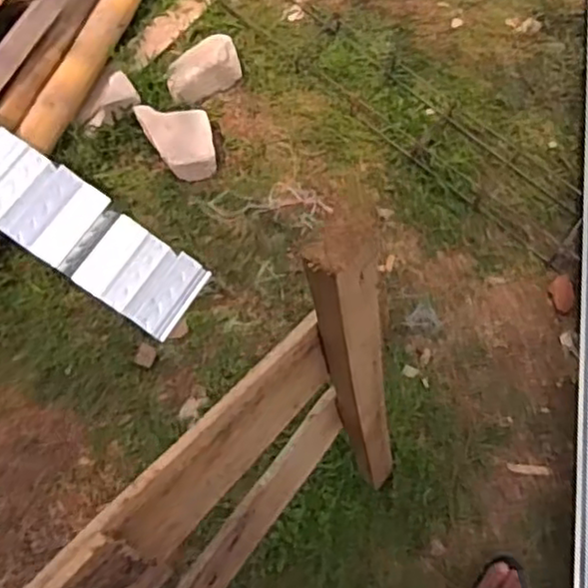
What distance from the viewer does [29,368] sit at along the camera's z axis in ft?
4.942

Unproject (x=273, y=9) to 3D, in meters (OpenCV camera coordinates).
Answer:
(-0.057, -0.809, 1.873)

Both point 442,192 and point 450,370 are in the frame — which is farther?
point 442,192

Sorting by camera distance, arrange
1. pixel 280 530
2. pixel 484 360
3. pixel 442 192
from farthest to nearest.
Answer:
1. pixel 442 192
2. pixel 484 360
3. pixel 280 530

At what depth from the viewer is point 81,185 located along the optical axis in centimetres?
153.4

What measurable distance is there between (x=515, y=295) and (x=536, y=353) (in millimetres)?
140

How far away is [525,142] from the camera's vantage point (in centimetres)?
168.9

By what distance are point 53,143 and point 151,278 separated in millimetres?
429

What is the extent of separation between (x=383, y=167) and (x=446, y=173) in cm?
15.5

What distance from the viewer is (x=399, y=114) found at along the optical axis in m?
1.732

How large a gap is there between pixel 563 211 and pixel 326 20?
2.672 ft

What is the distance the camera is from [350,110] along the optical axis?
1747mm

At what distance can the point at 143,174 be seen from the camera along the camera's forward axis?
168.3 centimetres

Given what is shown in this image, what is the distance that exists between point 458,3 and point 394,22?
0.677 ft

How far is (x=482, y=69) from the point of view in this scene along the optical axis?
1.781 metres

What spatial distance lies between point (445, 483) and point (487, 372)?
0.248m

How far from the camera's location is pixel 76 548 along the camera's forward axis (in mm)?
634

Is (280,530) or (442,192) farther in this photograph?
(442,192)

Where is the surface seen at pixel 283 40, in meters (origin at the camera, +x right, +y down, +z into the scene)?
(-0.027, -0.697, 1.817)

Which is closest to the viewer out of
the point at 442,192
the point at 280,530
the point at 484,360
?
the point at 280,530

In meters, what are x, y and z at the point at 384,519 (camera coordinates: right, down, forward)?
(0.177, 0.424, 1.361)

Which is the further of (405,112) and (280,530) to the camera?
(405,112)

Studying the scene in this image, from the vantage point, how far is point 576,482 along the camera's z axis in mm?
1296
